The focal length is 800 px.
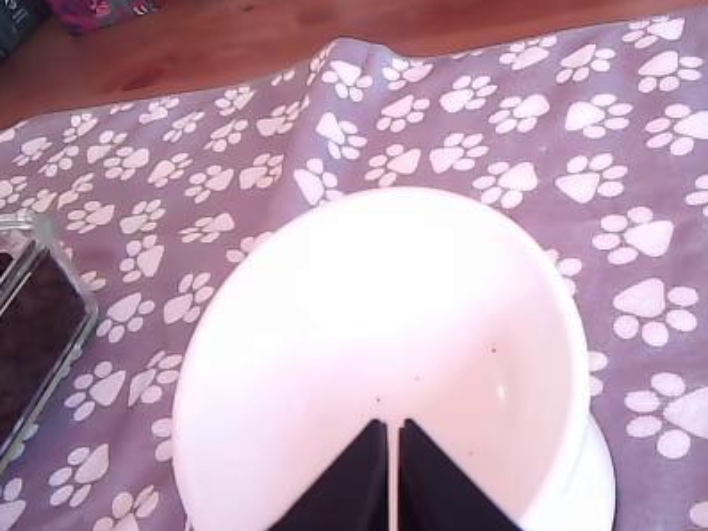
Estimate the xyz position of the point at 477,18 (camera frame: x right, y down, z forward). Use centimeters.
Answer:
(7.9, -15.8, 51.7)

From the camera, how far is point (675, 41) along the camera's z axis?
1.354 ft

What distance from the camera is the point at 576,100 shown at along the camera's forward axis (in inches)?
16.17

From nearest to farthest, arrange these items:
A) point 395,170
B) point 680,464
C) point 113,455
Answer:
point 680,464, point 113,455, point 395,170

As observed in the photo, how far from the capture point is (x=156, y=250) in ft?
1.521

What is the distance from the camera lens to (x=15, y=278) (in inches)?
15.05

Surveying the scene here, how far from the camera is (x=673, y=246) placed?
0.320 metres

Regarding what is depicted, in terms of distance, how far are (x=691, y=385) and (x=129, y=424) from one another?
0.240m

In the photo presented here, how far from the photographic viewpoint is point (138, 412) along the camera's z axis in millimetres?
373

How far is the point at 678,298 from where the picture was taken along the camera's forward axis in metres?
0.301

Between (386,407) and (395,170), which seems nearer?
(386,407)

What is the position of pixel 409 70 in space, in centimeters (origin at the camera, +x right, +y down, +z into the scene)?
(3.4, -12.0, 49.7)

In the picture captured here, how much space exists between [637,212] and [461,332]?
123 mm

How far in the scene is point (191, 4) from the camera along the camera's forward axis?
0.727m

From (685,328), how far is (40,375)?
29.5 centimetres

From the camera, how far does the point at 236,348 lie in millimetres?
273

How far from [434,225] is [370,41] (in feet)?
1.062

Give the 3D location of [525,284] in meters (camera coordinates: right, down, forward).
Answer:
(0.051, 0.006, 0.238)

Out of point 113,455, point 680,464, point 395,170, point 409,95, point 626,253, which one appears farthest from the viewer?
point 409,95

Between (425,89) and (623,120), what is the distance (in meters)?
0.128

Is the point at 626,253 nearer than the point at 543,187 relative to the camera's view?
Yes

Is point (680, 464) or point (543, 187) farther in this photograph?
point (543, 187)

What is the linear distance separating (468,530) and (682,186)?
286 mm
